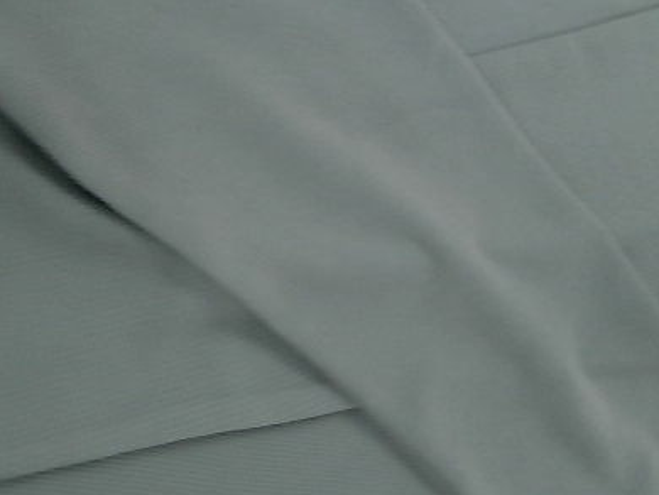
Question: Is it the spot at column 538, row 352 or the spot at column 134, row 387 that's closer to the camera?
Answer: the spot at column 134, row 387

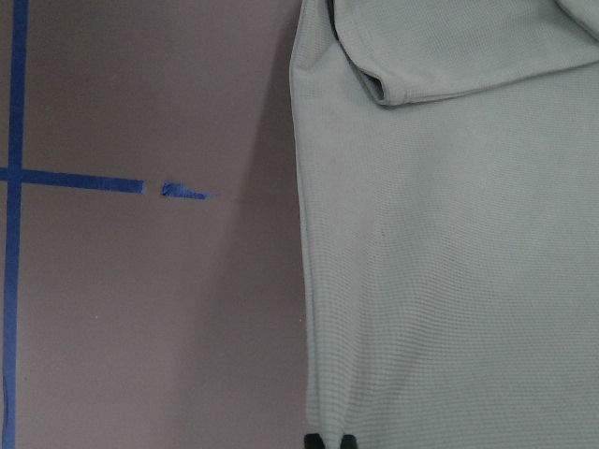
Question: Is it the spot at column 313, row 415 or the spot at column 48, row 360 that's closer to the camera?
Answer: the spot at column 313, row 415

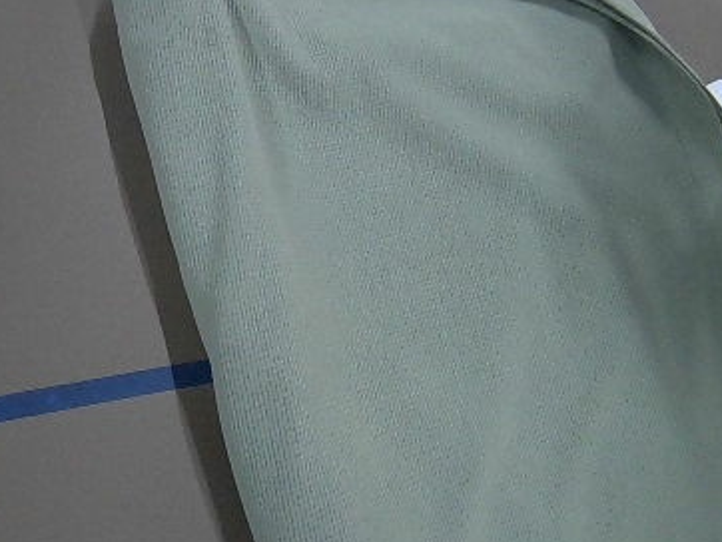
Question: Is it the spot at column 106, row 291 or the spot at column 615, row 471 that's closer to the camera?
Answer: the spot at column 106, row 291

